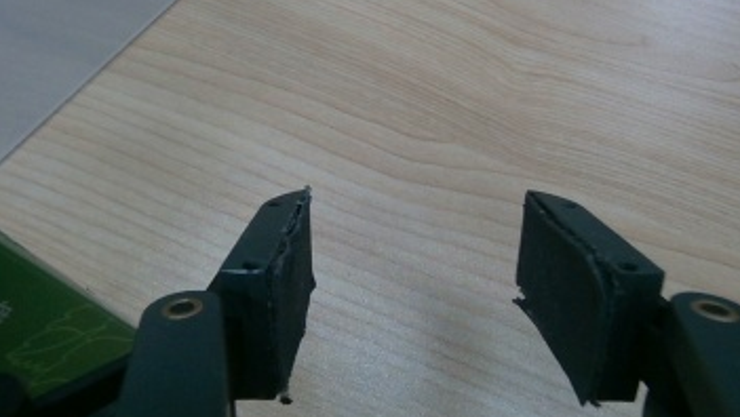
Prompt: Estimate, in the real 3D scene, the distance from the surface at (9, 36) to the surface at (306, 7).
a) 35 millimeters b) 63 millimeters c) 115 millimeters d) 19 millimeters
Response: c)

Prompt: Estimate, in the real 3D scene, the distance from the surface at (226, 184) to the surface at (220, 150). (in mm)
Response: 14 millimeters

Prompt: Estimate, in the real 3D scene, the distance from the surface at (296, 22) to the surface at (140, 308).
a) 30 millimeters b) 127 millimeters c) 62 millimeters d) 15 millimeters
Response: b)

Prompt: The surface at (296, 22) is how far from the camera?
a) 327 millimeters b) 561 millimeters c) 190 millimeters
Response: c)

